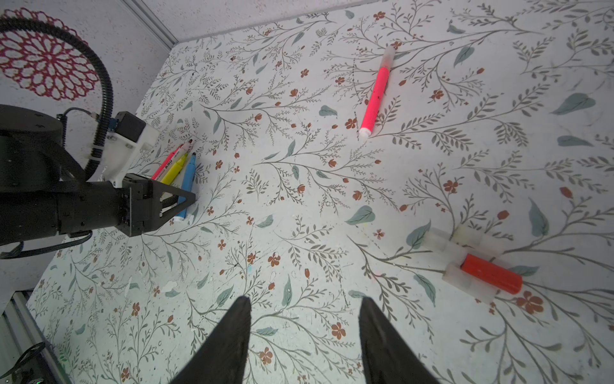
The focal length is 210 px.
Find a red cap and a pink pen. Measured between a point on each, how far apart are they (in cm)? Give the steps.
Red cap: at (489, 272), depth ≈ 17.9 cm
Pink pen: at (365, 131), depth ≈ 27.5 cm
Gap in the image plane ≈ 15.5 cm
Depth gap = 27.5 − 17.9 = 9.6 cm
Total distance = √(gap in the image plane² + depth gap²) = √(15.5² + 9.6²) = 18.2 cm
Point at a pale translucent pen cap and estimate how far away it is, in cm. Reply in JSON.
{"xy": [389, 53], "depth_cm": 30.4}
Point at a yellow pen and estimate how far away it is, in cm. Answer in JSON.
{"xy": [176, 168], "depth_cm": 40.8}
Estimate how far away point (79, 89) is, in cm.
54.0
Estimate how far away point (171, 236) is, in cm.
36.5
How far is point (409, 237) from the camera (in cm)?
22.4
